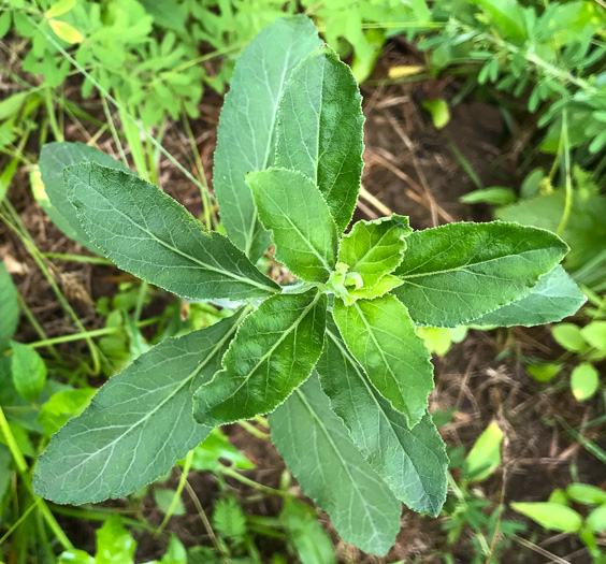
- the rosette of leaves at pixel (x=300, y=326) breadth: 18.5 centimetres.
- the rosette of leaves at pixel (x=300, y=326) distance to camera: 27.4 centimetres.
